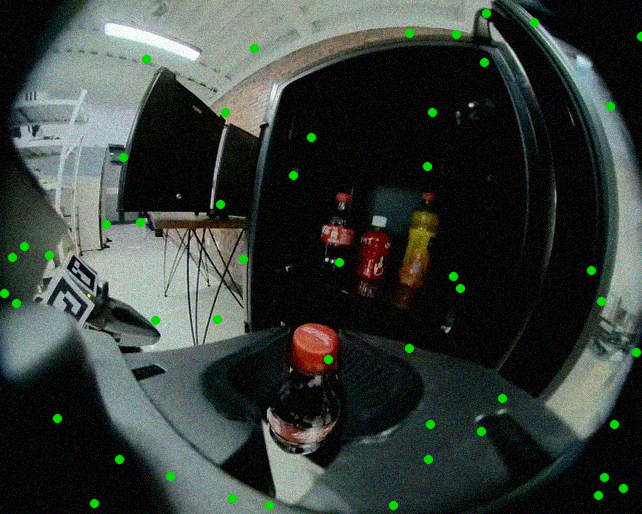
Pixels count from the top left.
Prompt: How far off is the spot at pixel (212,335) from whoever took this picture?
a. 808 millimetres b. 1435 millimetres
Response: a

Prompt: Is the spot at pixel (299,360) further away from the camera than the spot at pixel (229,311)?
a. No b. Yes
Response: a

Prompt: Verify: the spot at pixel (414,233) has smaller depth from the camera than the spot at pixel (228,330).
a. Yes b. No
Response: a

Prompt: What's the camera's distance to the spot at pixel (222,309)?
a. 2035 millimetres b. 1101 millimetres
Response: b

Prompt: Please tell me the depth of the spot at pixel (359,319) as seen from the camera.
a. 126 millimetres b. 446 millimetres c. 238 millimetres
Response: c

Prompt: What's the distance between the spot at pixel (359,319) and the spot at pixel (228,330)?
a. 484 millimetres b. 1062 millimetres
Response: b

